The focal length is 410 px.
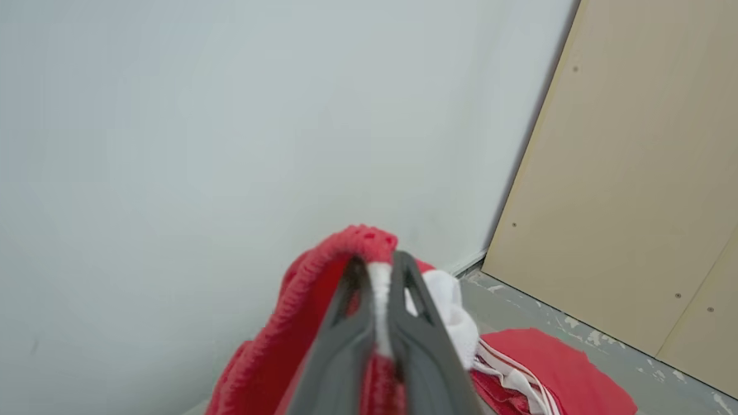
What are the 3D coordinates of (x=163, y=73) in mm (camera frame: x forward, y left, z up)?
(363, 184, 121)

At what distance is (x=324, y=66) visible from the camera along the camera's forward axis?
0.474 m

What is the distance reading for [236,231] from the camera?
19.38 inches

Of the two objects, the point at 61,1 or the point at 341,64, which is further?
the point at 341,64

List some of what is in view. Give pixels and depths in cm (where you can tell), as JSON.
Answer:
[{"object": "red garment", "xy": [247, 413]}, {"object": "beige panel", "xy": [735, 166], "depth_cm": 76.6}]

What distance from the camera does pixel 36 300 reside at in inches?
14.03

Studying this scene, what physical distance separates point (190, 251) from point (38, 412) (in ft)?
0.676

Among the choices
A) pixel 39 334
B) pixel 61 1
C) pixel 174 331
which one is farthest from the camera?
pixel 174 331

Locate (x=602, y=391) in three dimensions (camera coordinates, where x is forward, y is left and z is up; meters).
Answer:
(0.481, -0.279, -0.220)

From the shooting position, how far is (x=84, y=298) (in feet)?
1.281

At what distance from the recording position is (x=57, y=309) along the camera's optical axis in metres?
0.373

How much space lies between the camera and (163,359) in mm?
484

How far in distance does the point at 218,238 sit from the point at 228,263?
0.134 feet

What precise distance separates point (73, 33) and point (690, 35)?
99.2 centimetres

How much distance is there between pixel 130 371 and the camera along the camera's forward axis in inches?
17.91

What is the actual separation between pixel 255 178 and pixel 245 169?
1.9cm

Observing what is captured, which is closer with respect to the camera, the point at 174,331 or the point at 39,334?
the point at 39,334

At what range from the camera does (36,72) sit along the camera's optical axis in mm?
295
